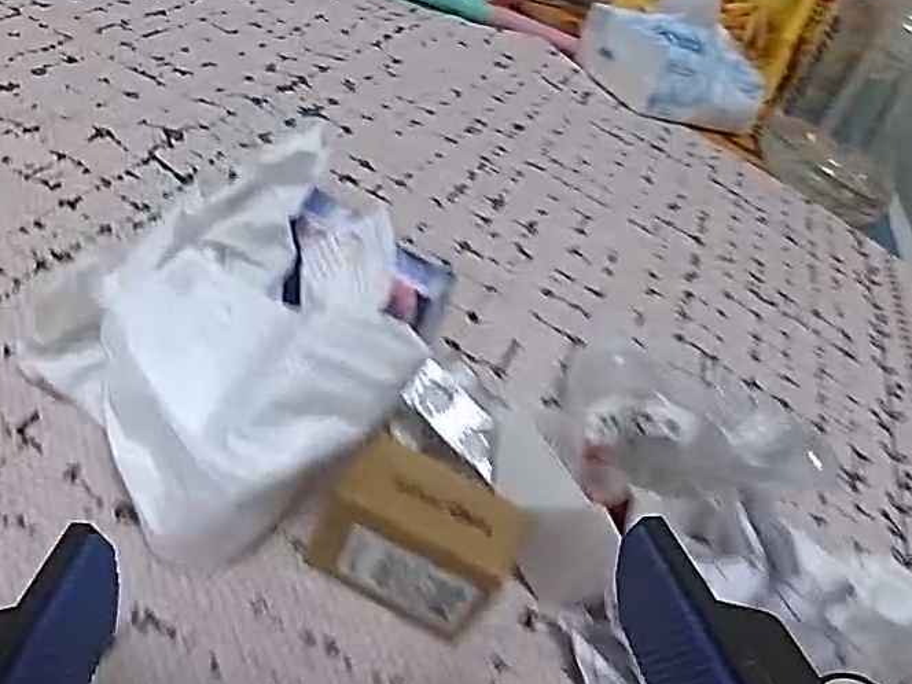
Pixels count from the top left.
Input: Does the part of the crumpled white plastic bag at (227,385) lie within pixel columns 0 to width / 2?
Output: Yes.
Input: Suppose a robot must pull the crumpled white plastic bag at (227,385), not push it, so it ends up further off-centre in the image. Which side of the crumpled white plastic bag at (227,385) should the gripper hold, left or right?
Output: Left.
